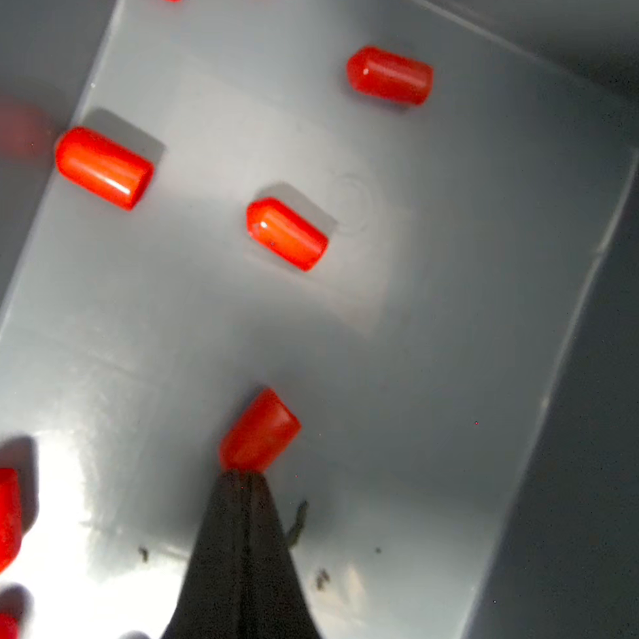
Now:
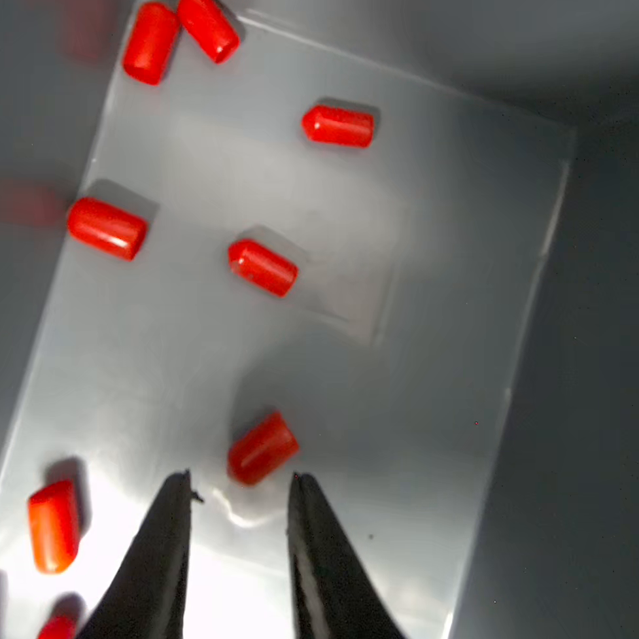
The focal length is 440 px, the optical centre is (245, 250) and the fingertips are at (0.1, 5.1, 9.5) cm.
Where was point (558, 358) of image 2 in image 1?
[618, 369]
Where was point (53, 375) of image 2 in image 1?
[24, 337]
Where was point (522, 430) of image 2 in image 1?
[562, 446]
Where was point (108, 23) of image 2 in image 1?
out of view
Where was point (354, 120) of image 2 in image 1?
[410, 71]
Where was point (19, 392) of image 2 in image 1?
out of view
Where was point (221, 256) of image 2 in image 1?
[237, 215]
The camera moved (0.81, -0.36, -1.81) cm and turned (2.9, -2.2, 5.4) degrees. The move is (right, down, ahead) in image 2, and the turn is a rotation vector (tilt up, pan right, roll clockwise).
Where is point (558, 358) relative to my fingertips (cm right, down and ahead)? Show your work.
In image 1: (618, 369)
Lens distortion: small
Without the rotation = (618, 369) rotated by (-2.9, 2.2, -5.4) degrees = (665, 359)
Shift in x = 665 - 558 = 107 px
Pixels from centre = 665 - 245 = 420 px
Depth = (focal length * move right - pixels from centre * move ahead) / shift = (440 * 0.81 - 420 * (-1.81)) / 107 = (356.4 - (-760.2)) / 107 = 1116.6 / 107 = 10.4 cm
Right of the camera ~ 7.4 cm
Down from the camera ~ 2.4 cm
From the fingertips = (right, down, depth) - fingertips = (7.4, 2.4, 10.4) - (0.1, 5.1, 9.5) = (7.3, -2.7, 0.9) cm
Would closing now pinch that exact spot? no
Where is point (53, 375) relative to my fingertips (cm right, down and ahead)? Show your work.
In image 1: (24, 337)
Lens distortion: small
Without the rotation = (24, 337) rotated by (-2.9, 2.2, -5.4) degrees = (52, 378)
Shift in y = 378 - 375 = 3 px, too small to triangulate
Estimated depth ~ 11.6 cm
Right of the camera ~ -5.0 cm
Down from the camera ~ 3.1 cm
From the fingertips = (right, down, depth) - fingertips = (-5.0, 3.1, 11.6) - (0.1, 5.1, 9.5) = (-5.1, -2.0, 2.1) cm
Would closing now pinch that exact spot? no
